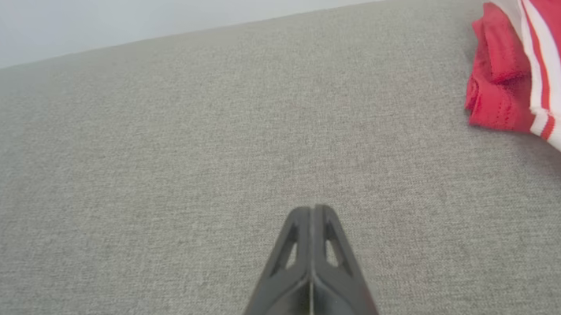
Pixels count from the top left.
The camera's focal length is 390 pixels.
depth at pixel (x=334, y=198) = 18 cm.
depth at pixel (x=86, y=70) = 33 cm.
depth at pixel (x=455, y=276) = 14 cm.
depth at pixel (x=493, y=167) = 17 cm.
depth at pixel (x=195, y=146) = 22 cm.
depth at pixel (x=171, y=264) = 17 cm.
